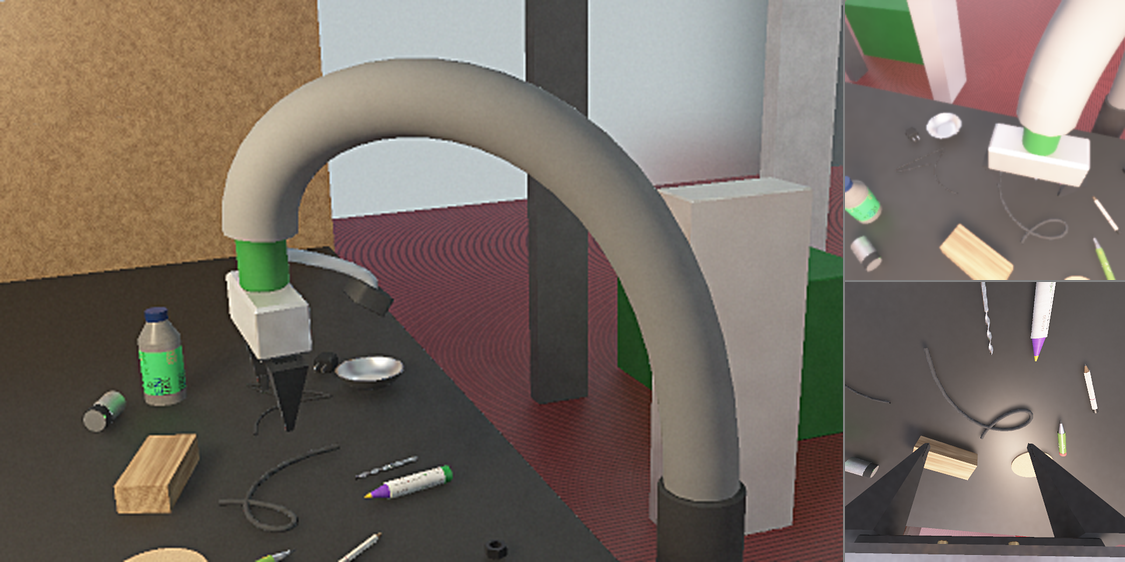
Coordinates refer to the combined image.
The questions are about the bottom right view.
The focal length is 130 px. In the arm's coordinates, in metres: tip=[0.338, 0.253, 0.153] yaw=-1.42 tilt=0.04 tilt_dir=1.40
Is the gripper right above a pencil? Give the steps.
Pencil: pixel (1090, 389)
Going straight down, the gripper lands at: (980, 405)
Error right in the picture ≈ 0.166 m
Error up in the picture ≈ 0.032 m
Picture right, in the arm's axes = (cos(yaw), sin(yaw)) = (cos(-1.42), sin(-1.42)) = (0.150, -0.989)
Picture up, in the arm's axes = (-sin(yaw), cos(yaw)) = (0.989, 0.150)
Move = error right × picture right + error up × picture up = 0.166 × (0.150, -0.989) + 0.032 × (0.989, 0.150) = (0.057, -0.159) m
Goal = tip + move = (0.338, 0.253) + (0.057, -0.159) = (0.395, 0.094) m
Distance to move = √(0.057² + (-0.159)²) = 0.169 m
Lined up (within 0.02 m)? 0.169 ≥ 0.02, so no
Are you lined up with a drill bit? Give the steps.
Drill bit: pixel (986, 316)
Going straight down, the gripper lands at: (980, 405)
Error right in the picture ≈ 0.007 m
Error up in the picture ≈ 0.120 m
Picture right, in the arm's axes = (cos(yaw), sin(yaw)) = (cos(-1.42), sin(-1.42)) = (0.150, -0.989)
Picture up, in the arm's axes = (-sin(yaw), cos(yaw)) = (0.989, 0.150)
Move = error right × picture right + error up × picture up = 0.007 × (0.150, -0.989) + 0.120 × (0.989, 0.150) = (0.120, 0.011) m
Goal = tip + move = (0.338, 0.253) + (0.120, 0.011) = (0.458, 0.264) m
Distance to move = √(0.120² + 0.011²) = 0.121 m
Lined up (within 0.02 m)? 0.121 ≥ 0.02, so no
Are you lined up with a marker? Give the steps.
Marker: pixel (1041, 315)
Going straight down, the gripper lands at: (980, 405)
Error right in the picture ≈ 0.066 m
Error up in the picture ≈ 0.119 m
Picture right, in the arm's axes = (cos(yaw), sin(yaw)) = (cos(-1.42), sin(-1.42)) = (0.150, -0.989)
Picture up, in the arm's axes = (-sin(yaw), cos(yaw)) = (0.989, 0.150)
Move = error right × picture right + error up × picture up = 0.066 × (0.150, -0.989) + 0.119 × (0.989, 0.150) = (0.128, -0.047) m
Goal = tip + move = (0.338, 0.253) + (0.128, -0.047) = (0.466, 0.206) m
Distance to move = √(0.128² + (-0.047)²) = 0.136 m
Lined up (within 0.02 m)? 0.136 ≥ 0.02, so no
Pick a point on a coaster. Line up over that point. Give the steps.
Coaster: pixel (1024, 465)
Going straight down, the gripper lands at: (980, 405)
Error right in the picture ≈ 0.105 m
Error up in the picture ≈ -0.155 m
Picture right, in the arm's axes = (cos(yaw), sin(yaw)) = (cos(-1.42), sin(-1.42)) = (0.150, -0.989)
Picture up, in the arm's axes = (-sin(yaw), cos(yaw)) = (0.989, 0.150)
Move = error right × picture right + error up × picture up = 0.105 × (0.150, -0.989) + (-0.155) × (0.989, 0.150) = (-0.138, -0.127) m
Goal = tip + move = (0.338, 0.253) + (-0.138, -0.127) = (0.200, 0.126) m
Distance to move = √((-0.138)² + (-0.127)²) = 0.188 m
Lined up already (within 0.02 m)? 0.188 ≥ 0.02, so no
